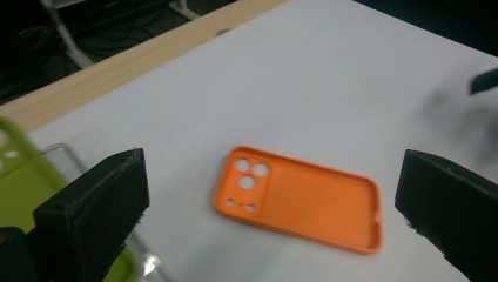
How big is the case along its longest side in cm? 15.3 centimetres
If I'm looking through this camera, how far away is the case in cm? 24.3 centimetres
